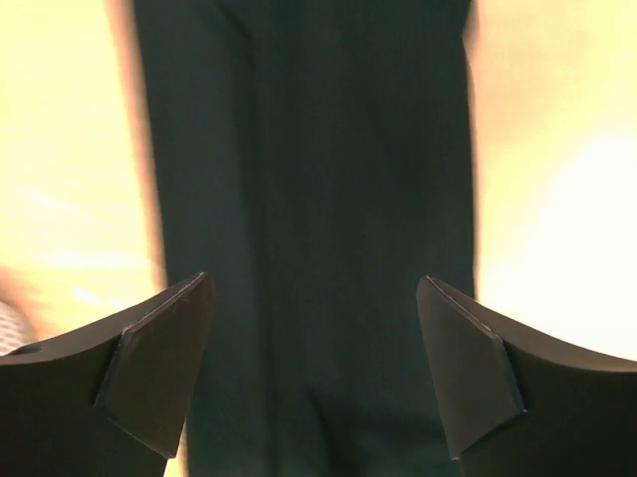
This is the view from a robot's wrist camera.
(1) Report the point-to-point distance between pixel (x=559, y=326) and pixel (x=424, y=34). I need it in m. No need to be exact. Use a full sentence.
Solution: Taking depth into account, pixel (x=559, y=326) and pixel (x=424, y=34) are 0.20 metres apart.
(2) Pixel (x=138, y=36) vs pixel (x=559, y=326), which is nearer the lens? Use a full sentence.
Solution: From the camera's viewpoint, the closer of pixel (x=138, y=36) and pixel (x=559, y=326) is pixel (x=559, y=326).
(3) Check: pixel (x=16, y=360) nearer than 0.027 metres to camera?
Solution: nope
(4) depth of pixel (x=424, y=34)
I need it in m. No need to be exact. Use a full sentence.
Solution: Looking through the camera, pixel (x=424, y=34) is about 0.23 metres away.
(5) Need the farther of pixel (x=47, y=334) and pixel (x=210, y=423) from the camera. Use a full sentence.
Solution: From the camera's viewpoint, the farther of pixel (x=47, y=334) and pixel (x=210, y=423) is pixel (x=47, y=334).
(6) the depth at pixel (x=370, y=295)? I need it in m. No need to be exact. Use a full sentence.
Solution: The range from the camera to pixel (x=370, y=295) is 0.29 metres.
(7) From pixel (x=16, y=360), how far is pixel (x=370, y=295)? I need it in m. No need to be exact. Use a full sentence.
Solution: The segment joining pixel (x=16, y=360) and pixel (x=370, y=295) has a length of 0.24 metres.
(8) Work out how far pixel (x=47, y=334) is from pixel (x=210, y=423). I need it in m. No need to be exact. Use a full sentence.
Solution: The straight-line distance between pixel (x=47, y=334) and pixel (x=210, y=423) is 0.23 metres.
